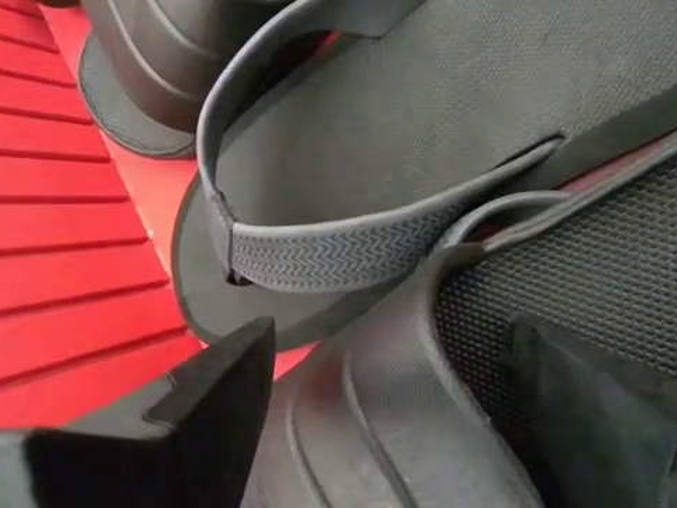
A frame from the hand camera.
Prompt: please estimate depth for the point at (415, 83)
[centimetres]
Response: It's roughly 16.1 centimetres from the lens.

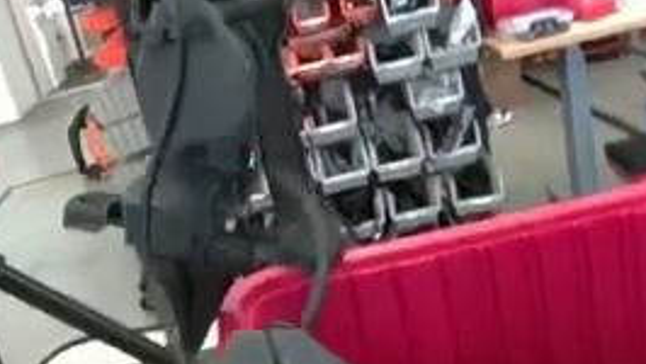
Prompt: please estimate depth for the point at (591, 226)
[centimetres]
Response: It's roughly 59.6 centimetres from the lens.

